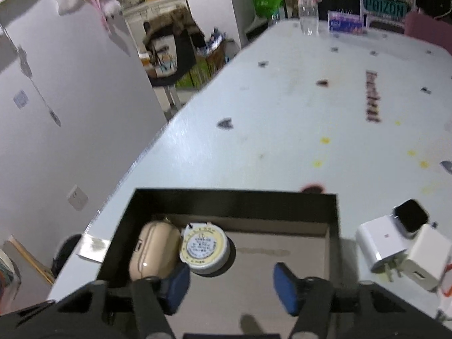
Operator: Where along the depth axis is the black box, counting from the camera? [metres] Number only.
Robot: 0.234
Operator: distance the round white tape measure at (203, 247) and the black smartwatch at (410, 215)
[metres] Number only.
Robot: 0.231
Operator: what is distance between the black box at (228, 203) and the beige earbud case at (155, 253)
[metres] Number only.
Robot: 0.085
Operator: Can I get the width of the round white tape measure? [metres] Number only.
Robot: 0.051
